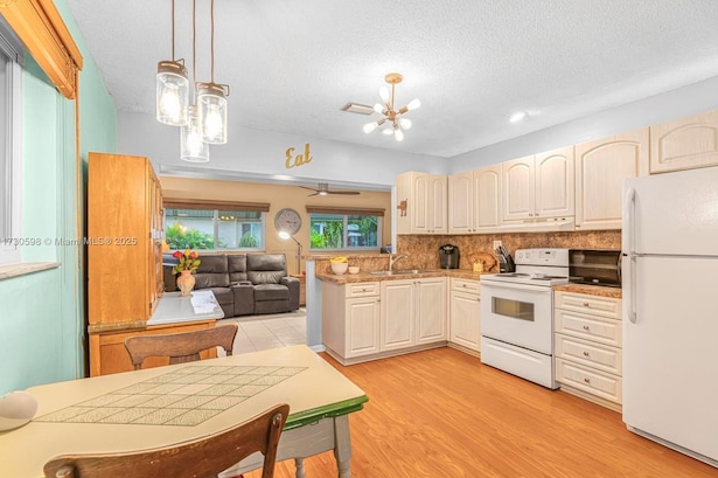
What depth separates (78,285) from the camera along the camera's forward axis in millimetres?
1947

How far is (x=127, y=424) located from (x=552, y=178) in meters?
3.57

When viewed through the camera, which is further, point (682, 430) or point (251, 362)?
point (682, 430)

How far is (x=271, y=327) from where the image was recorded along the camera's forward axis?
207 inches

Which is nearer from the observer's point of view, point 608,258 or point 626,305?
point 626,305

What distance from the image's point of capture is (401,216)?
4453 millimetres

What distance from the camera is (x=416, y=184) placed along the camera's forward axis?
4.31 metres

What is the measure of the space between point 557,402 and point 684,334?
106cm

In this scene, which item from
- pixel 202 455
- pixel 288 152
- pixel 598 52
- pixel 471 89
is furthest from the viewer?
pixel 288 152

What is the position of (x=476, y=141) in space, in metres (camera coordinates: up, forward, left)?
(1.20, 4.32, -1.46)

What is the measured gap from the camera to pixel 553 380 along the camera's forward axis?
292 centimetres

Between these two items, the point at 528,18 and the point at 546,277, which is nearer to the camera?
the point at 528,18

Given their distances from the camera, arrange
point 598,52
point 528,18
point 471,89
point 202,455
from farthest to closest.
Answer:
point 471,89
point 598,52
point 528,18
point 202,455

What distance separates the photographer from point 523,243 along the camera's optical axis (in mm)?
3892

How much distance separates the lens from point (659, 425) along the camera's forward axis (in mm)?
2115

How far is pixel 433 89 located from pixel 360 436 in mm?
2625

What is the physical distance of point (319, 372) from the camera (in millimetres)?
1381

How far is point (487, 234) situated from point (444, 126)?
145cm

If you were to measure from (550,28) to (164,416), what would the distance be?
104 inches

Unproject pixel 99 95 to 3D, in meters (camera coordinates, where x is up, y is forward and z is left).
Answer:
(1.03, 2.53, 1.86)

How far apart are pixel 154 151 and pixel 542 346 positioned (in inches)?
154

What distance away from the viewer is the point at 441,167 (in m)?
5.03

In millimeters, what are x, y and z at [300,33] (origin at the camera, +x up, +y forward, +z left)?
(1210, 2069, 343)
